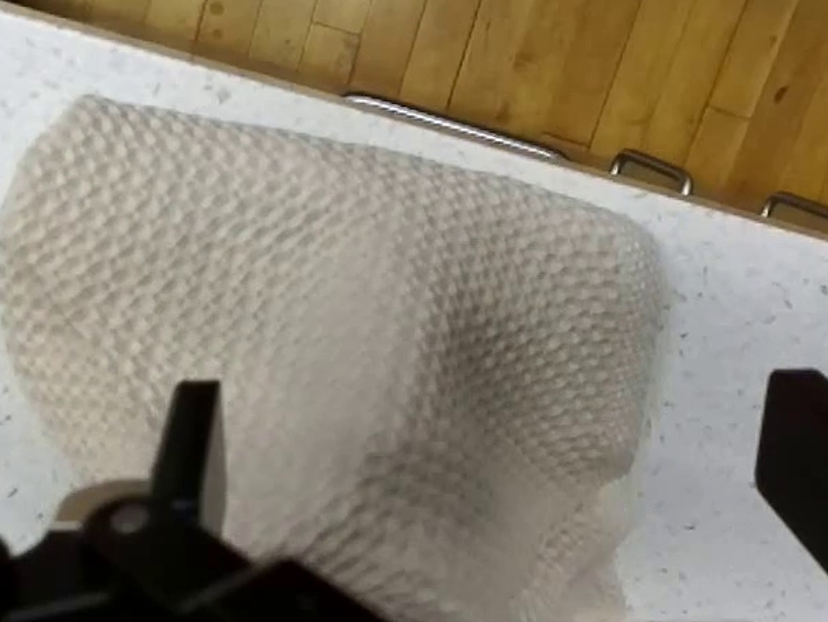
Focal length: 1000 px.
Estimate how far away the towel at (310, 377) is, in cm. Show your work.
Physical size: about 19.2 cm
Opposite edges: (1, 320), (639, 438)
Size in the image = sqrt((639 - 1)^2 + (438 - 320)^2) = 649 px
Depth = focal length * physical size / size in the image = 1000 * 19.2 / 649 = 29.6 cm
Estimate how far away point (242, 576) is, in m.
0.099
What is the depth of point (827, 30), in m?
1.024
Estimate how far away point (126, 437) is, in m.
0.287
